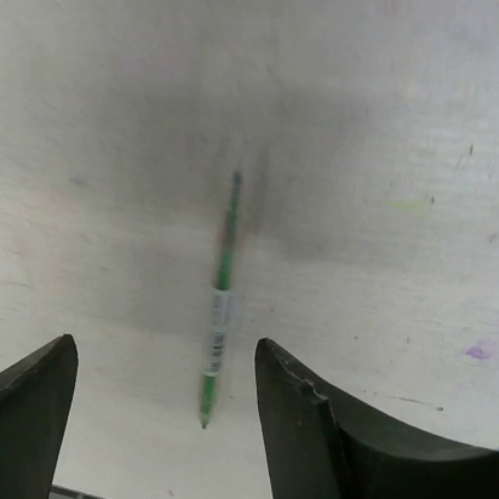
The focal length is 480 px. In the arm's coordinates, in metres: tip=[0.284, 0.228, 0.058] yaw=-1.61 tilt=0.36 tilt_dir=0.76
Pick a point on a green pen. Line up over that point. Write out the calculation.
Green pen: pixel (218, 303)
Going straight down, the gripper lands at: (200, 269)
Offset right in the picture ≈ 0.008 m
Offset up in the picture ≈ -0.015 m
Picture right, in the arm's axes = (cos(yaw), sin(yaw)) = (cos(-1.61), sin(-1.61)) = (-0.039, -0.999)
Picture up, in the arm's axes = (-sin(yaw), cos(yaw)) = (0.999, -0.039)
Move = offset right × picture right + offset up × picture up = 0.008 × (-0.039, -0.999) + (-0.015) × (0.999, -0.039) = (-0.015, -0.007) m
Goal = tip + move = (0.284, 0.228) + (-0.015, -0.007) = (0.269, 0.221) m
Length of the move = √((-0.015)² + (-0.007)²) = 0.017 m
Lined up to begin with (within 0.02 m)? 0.017 < 0.02, so yes
